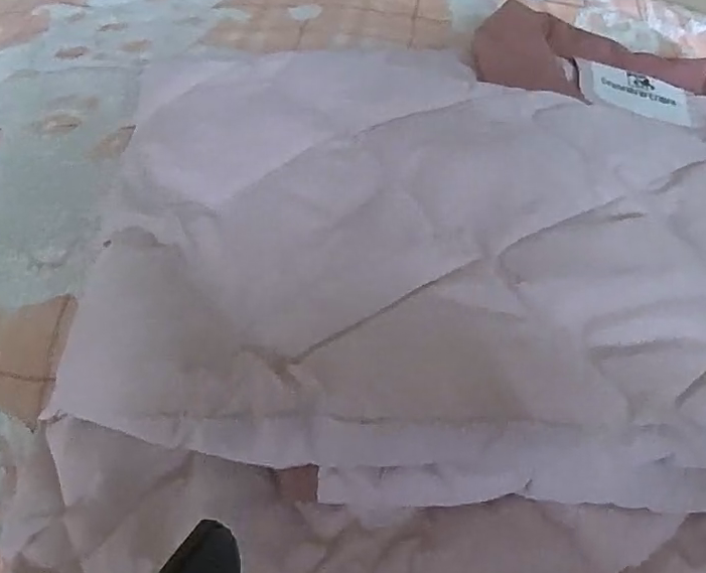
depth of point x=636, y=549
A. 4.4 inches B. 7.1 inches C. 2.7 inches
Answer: B. 7.1 inches
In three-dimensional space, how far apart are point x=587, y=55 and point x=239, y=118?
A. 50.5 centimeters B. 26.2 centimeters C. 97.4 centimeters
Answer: B. 26.2 centimeters
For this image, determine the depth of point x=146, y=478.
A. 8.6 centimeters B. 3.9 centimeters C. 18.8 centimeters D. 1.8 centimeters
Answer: C. 18.8 centimeters
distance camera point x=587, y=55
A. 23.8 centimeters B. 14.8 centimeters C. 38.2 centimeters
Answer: C. 38.2 centimeters
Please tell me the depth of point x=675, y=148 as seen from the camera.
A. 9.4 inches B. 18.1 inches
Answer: A. 9.4 inches
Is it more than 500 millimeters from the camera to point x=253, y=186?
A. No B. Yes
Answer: A. No
